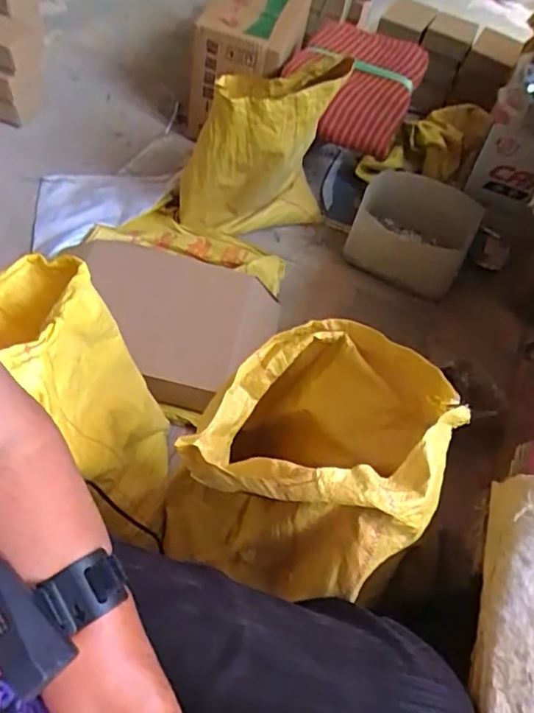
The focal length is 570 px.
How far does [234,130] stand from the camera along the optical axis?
41.40 inches

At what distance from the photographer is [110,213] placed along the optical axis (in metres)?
1.252

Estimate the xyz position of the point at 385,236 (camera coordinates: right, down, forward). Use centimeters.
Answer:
(23.3, -23.7, 112.7)

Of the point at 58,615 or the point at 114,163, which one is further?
the point at 114,163

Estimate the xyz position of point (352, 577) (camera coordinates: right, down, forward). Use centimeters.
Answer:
(6.7, 17.1, 44.3)

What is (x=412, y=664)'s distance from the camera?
0.362 metres

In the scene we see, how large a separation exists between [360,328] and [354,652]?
1.059 feet

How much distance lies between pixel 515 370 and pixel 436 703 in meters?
0.856

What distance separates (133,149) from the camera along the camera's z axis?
143.2 centimetres

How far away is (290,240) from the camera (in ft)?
4.301

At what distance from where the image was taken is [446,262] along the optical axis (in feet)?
3.634

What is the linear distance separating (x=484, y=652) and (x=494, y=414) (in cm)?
63.6

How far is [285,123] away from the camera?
1.014 metres

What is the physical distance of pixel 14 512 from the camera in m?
0.347

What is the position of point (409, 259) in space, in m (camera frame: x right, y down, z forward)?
(0.283, -0.192, 1.136)

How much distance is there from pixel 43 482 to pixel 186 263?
0.866 meters

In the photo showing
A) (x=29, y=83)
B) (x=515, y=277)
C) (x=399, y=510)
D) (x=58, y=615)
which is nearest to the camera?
(x=58, y=615)

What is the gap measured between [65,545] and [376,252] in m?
0.963

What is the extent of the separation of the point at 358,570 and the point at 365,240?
33.95 inches

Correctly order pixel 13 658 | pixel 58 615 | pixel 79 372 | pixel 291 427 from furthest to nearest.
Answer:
pixel 79 372 → pixel 291 427 → pixel 58 615 → pixel 13 658

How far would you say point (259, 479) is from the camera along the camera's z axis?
437mm

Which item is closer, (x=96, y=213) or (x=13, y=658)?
(x=13, y=658)

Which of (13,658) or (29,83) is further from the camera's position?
(29,83)
